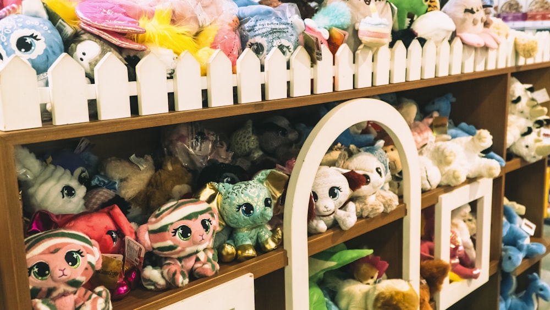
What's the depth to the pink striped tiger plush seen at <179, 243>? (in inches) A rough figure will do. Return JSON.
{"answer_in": 62}
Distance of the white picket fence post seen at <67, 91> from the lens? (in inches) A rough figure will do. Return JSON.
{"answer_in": 55}
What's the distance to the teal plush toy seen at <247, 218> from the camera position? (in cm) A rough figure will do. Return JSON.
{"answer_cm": 170}
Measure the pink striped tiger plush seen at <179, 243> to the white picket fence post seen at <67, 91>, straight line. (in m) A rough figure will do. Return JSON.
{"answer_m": 0.39}
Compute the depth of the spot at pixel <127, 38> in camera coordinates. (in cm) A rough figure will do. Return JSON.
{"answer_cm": 154}
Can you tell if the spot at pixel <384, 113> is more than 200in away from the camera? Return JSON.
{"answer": false}
